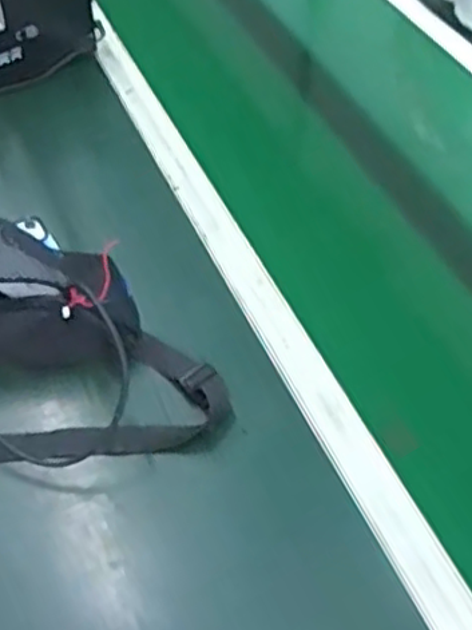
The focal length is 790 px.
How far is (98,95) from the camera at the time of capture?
92.5cm

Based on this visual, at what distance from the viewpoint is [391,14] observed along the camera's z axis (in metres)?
1.220

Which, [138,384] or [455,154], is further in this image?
[455,154]

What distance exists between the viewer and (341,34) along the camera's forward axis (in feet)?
4.380

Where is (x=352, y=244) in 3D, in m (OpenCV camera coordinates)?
(0.190, -0.116, 1.287)

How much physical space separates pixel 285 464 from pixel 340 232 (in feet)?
2.315

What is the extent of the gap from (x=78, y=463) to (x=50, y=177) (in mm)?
398

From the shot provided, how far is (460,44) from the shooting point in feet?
3.712

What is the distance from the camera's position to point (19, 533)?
590mm

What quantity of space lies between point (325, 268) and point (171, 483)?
2.417 feet

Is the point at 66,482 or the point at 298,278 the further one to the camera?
the point at 298,278

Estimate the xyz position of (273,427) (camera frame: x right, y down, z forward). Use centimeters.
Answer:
(3.1, 9.2, 65.3)

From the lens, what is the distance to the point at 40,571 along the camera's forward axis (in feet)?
1.869

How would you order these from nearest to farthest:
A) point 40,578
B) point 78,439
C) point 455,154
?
point 40,578, point 78,439, point 455,154

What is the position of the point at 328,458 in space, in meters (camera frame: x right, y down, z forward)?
(0.074, 0.115, 0.640)

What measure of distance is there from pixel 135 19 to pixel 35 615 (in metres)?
1.025

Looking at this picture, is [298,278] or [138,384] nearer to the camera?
[138,384]

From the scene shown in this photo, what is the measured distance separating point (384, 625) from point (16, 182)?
615 millimetres

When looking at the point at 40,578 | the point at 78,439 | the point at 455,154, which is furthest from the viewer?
the point at 455,154

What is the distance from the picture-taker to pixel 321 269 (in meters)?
1.311

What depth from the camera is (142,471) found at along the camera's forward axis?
63.2 cm

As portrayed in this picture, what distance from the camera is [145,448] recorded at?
636 millimetres

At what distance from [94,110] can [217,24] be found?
0.466 meters
